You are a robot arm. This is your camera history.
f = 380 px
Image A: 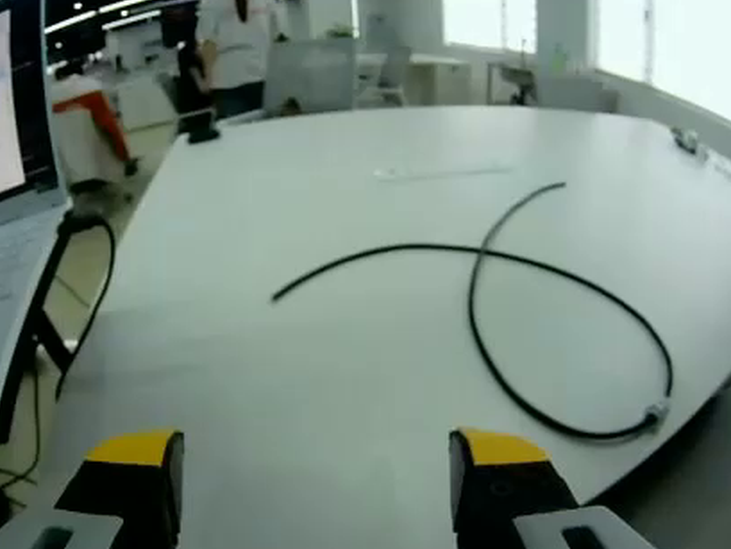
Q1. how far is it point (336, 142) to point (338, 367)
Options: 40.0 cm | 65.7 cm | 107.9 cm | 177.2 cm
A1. 65.7 cm

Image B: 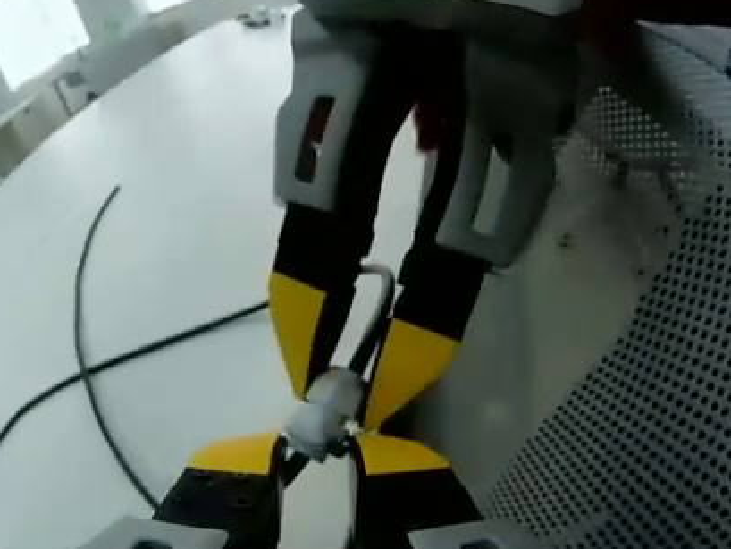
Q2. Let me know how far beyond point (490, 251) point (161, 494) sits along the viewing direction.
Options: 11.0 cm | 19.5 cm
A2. 11.0 cm

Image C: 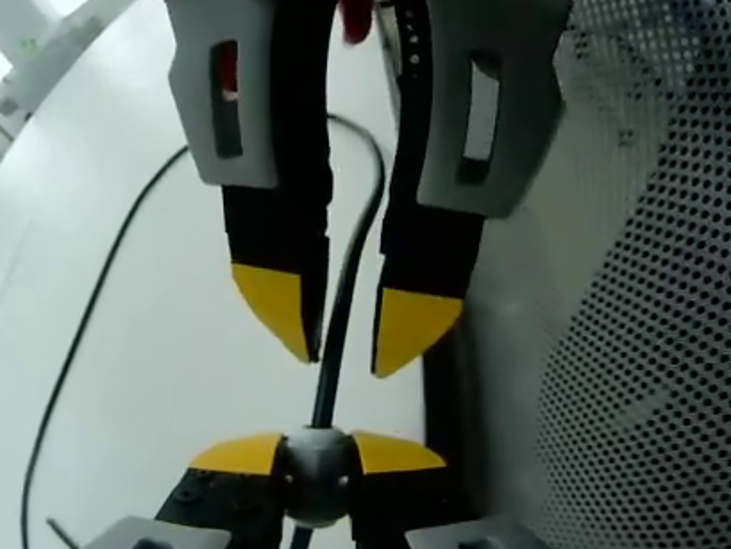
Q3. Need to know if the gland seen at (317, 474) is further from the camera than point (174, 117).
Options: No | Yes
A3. No

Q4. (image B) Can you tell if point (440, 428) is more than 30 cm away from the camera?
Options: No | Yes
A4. No

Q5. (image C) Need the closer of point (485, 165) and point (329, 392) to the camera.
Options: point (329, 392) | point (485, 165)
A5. point (485, 165)

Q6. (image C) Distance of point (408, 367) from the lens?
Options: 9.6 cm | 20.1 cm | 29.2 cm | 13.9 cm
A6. 20.1 cm

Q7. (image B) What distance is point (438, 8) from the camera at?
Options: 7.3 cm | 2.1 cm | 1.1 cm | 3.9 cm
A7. 7.3 cm

